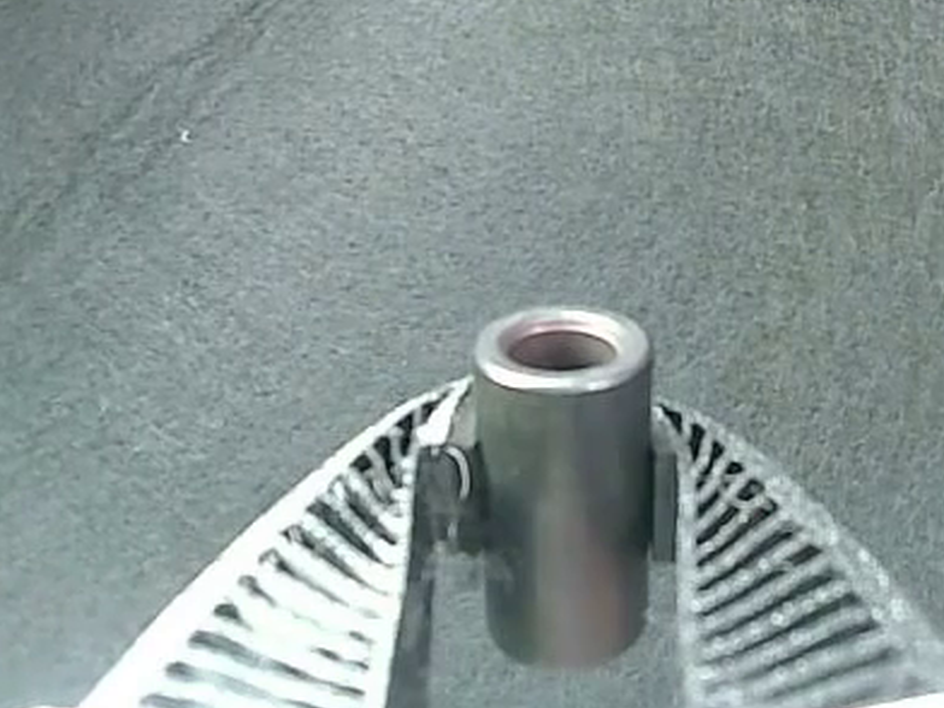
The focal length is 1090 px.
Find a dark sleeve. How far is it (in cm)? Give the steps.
Location: (559, 504)
Opposite edges: (553, 666), (564, 309)
Apparent size = sqrt((564 - 553)^2 + (666 - 309)^2) = 357 px
True size ≈ 4.1 cm
Distance from the camera = focal length * true size / apparent size = 1090 * 4.1 / 357 = 12.5 cm
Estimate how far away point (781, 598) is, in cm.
10.0
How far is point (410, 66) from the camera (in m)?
0.25
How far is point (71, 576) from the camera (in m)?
0.20
